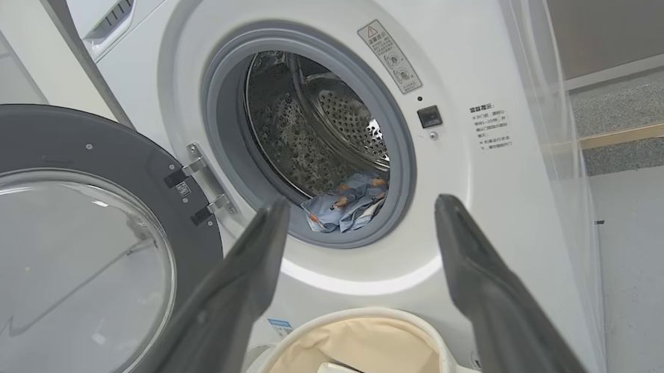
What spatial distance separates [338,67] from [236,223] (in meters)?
0.377

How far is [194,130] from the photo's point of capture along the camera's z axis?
1.944 feet

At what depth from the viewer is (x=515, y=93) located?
31.0cm

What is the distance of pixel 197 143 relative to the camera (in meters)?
0.606

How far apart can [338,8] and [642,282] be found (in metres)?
0.689

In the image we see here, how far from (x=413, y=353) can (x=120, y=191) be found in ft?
1.561

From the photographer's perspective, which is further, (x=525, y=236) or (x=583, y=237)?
(x=583, y=237)

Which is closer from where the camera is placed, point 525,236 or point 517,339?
point 517,339

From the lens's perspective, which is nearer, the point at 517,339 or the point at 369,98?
the point at 517,339

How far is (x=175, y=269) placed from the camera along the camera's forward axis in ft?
1.898

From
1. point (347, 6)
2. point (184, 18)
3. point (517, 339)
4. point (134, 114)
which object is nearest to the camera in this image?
point (517, 339)

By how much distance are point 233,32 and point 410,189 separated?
11.67 inches

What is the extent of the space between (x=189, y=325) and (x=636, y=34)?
1.284 metres

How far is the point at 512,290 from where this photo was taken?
73 mm

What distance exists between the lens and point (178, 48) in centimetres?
51.6

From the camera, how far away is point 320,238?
0.591 m

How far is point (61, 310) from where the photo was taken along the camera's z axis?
0.494 meters

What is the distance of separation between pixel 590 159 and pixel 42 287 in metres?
1.090

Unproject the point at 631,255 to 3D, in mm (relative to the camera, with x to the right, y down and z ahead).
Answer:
(570, 134, 658)

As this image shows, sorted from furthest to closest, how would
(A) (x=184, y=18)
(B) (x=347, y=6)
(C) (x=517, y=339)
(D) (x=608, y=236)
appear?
(D) (x=608, y=236), (A) (x=184, y=18), (B) (x=347, y=6), (C) (x=517, y=339)

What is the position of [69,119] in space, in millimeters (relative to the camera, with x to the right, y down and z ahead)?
(-349, -90, 502)

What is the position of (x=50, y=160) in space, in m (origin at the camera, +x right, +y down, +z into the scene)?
(-0.359, -0.034, 0.485)

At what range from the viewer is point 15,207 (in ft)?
1.517
